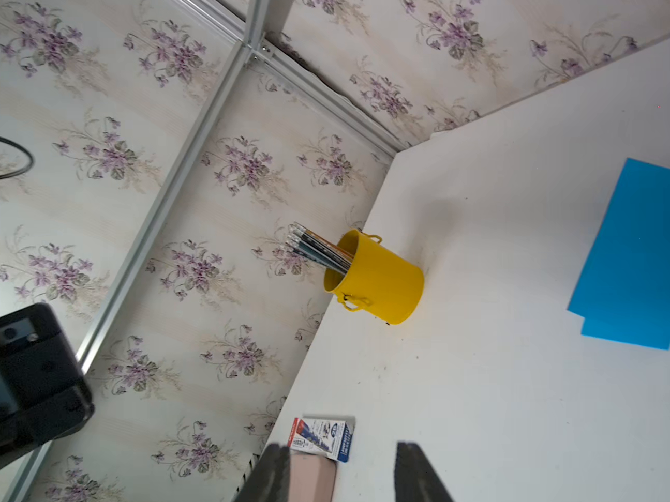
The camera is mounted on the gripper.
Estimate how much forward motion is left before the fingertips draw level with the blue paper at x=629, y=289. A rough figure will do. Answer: 15 cm
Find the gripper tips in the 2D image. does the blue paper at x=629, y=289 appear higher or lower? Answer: Higher
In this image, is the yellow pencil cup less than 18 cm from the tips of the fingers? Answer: No
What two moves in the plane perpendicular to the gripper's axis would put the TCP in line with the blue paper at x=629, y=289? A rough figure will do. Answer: Right by 21 cm, down by 4 cm
